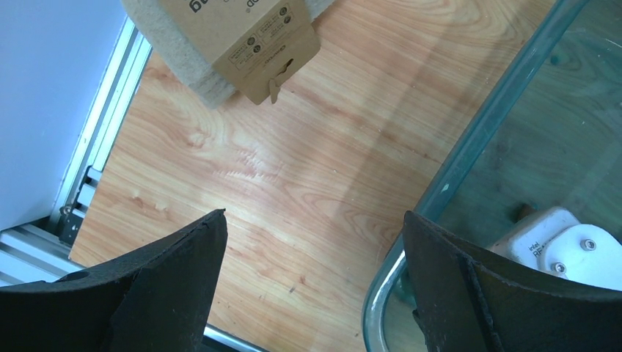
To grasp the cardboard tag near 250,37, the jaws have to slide left.
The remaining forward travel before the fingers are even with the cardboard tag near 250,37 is 4.8 in.
